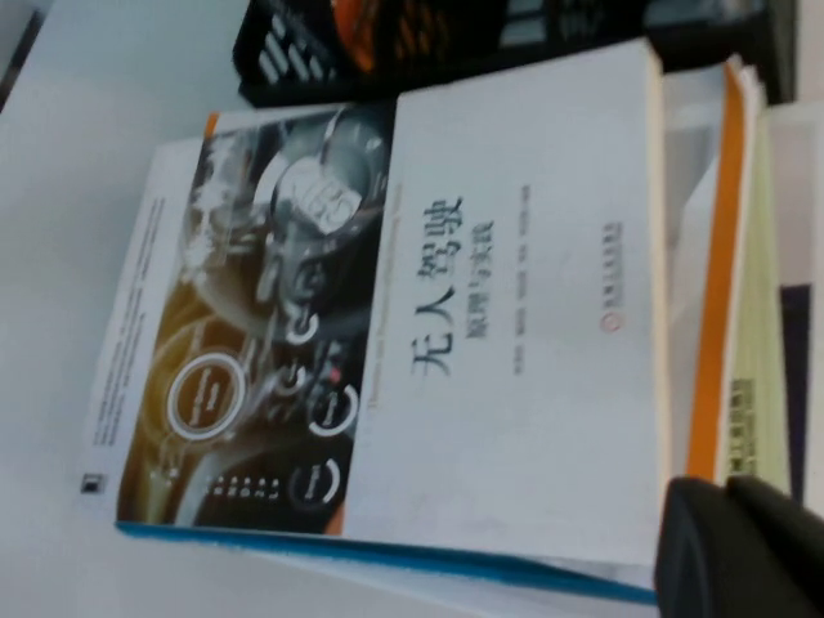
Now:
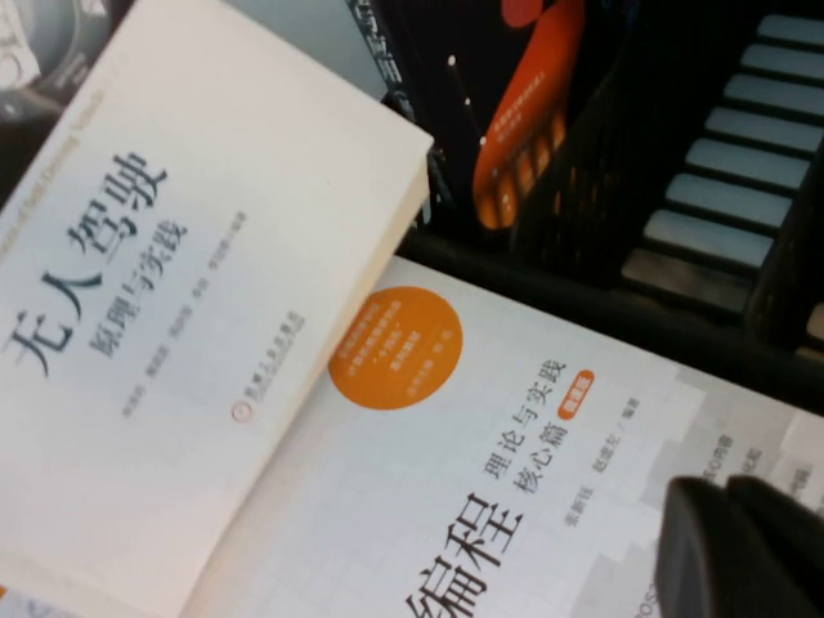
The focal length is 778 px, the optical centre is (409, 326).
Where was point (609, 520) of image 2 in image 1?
[504, 198]
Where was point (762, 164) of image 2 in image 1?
out of view
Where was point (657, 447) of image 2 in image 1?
[524, 136]
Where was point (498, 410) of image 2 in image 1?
[408, 164]
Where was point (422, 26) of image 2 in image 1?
out of view
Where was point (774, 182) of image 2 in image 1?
out of view
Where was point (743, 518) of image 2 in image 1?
on the gripper
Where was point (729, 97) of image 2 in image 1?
out of view
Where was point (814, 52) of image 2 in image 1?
out of view
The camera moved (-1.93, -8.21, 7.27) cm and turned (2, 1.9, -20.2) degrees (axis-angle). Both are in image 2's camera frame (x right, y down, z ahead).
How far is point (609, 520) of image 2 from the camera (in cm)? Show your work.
Match in image 1: (504, 198)
Lens distortion: small
Corrected for the turn = (504, 198) rotated by (-2, -1.9, 20.2) degrees = (511, 261)
Parallax in y = 261 - 520 = -259 px
Pixels from centre = 261 - 326 = -65 px
Depth = (focal length * move down - pixels from centre * move ahead) / parallax = (778 * (-8.21) - (-65) * 7.27) / (-259) = (-6387.38 - (-472.55)) / (-259) = -5914.83 / (-259) = 22.8 cm
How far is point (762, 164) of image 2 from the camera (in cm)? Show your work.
Match in image 1: out of view, so can't triangulate
Depth ≈ 36.7 cm
